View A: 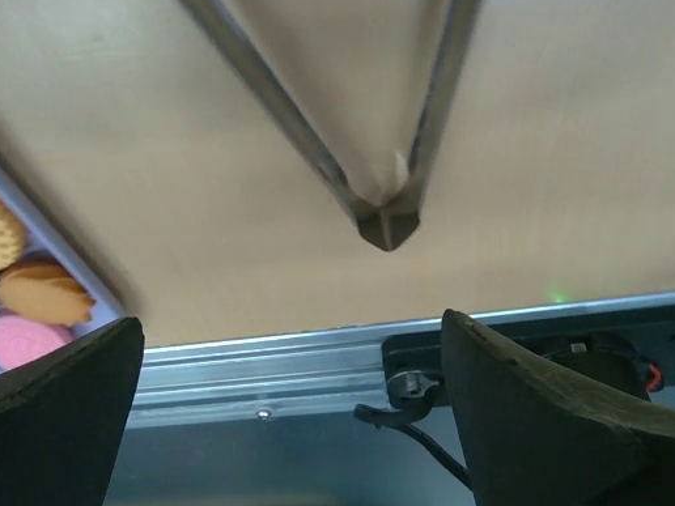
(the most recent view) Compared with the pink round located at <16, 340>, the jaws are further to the right in the image.
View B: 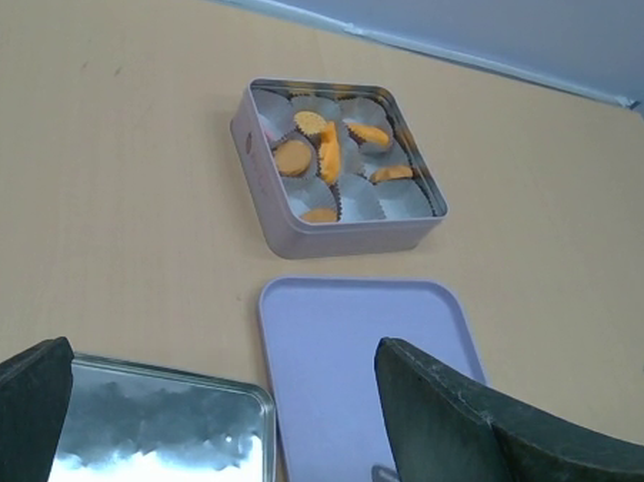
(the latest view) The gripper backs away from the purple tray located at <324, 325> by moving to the left.
